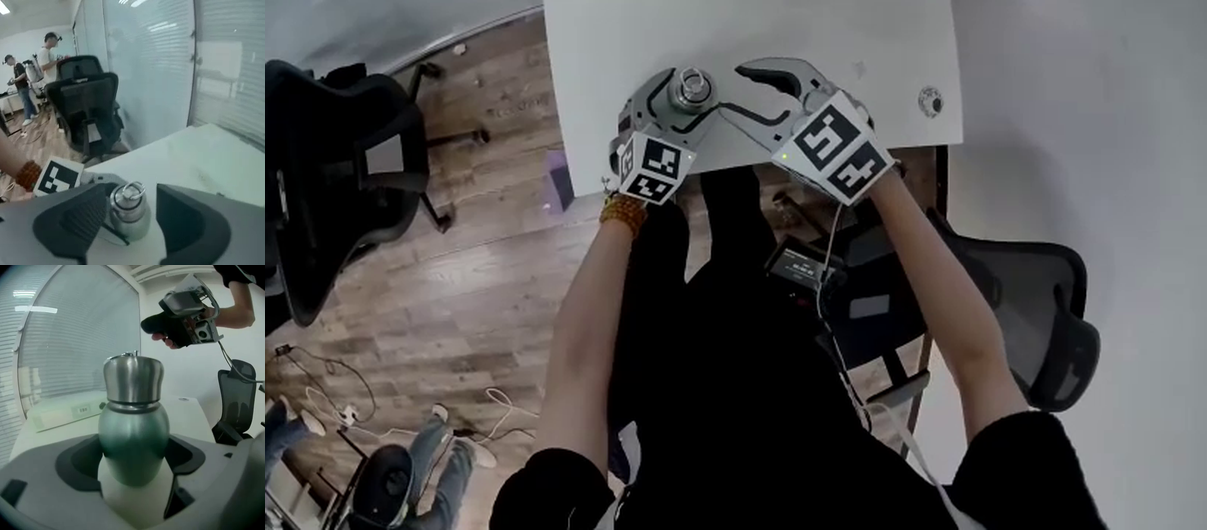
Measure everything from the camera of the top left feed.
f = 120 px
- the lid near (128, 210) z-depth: 16.6cm.
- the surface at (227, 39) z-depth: 30.2cm.
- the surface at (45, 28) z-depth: 240.9cm.
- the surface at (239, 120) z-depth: 37.9cm.
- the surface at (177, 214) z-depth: 7.0cm.
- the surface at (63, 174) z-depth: 17.9cm.
